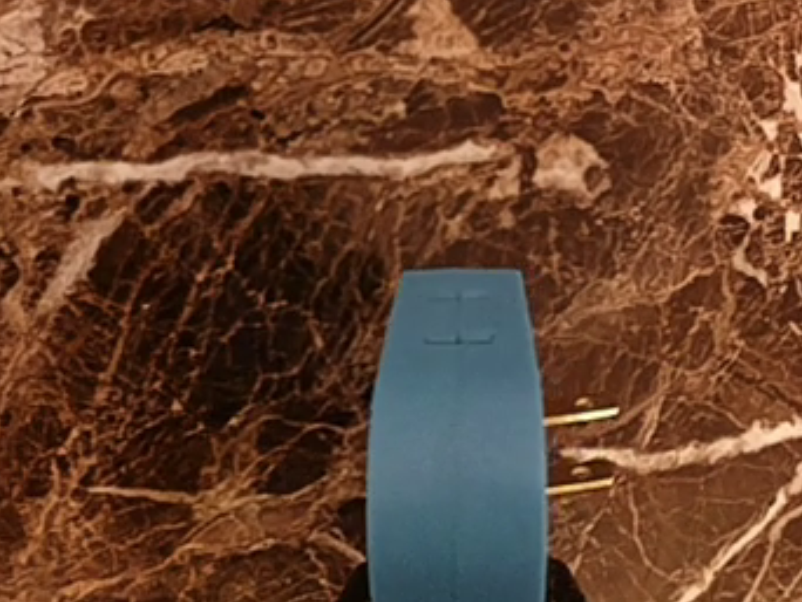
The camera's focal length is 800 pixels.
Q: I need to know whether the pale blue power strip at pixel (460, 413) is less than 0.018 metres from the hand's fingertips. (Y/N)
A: N
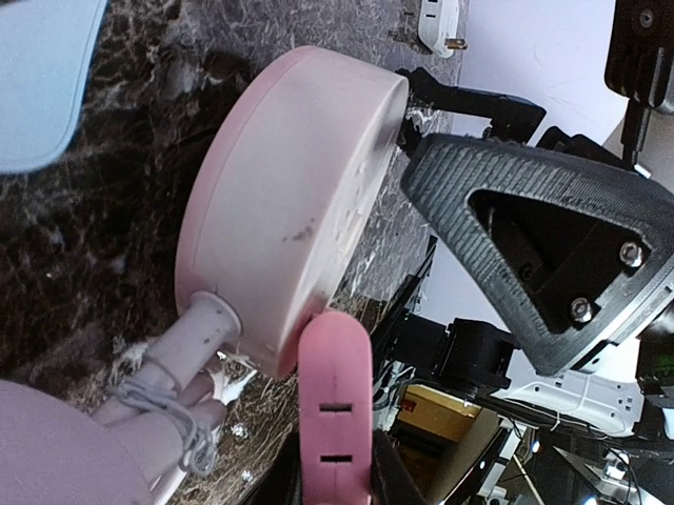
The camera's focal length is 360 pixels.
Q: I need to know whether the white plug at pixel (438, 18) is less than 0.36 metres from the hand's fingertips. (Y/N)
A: Y
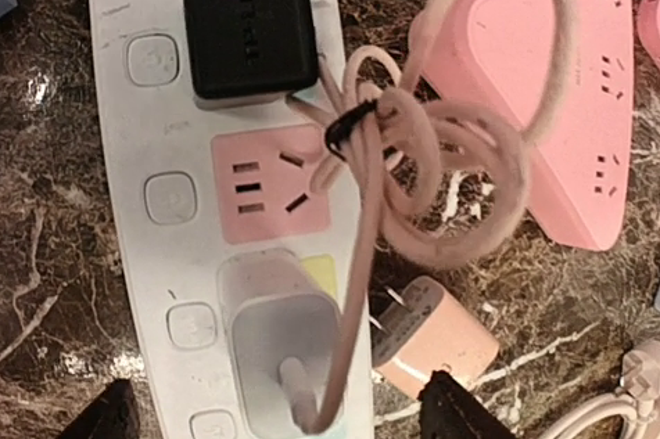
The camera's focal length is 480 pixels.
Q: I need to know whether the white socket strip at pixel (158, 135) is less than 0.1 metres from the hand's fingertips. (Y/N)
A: Y
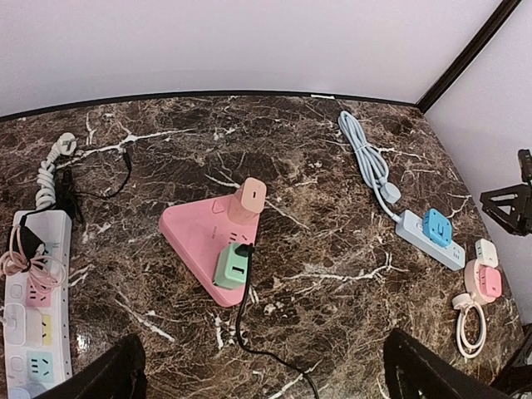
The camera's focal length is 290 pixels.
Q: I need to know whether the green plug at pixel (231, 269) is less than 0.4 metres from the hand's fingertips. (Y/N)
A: Y
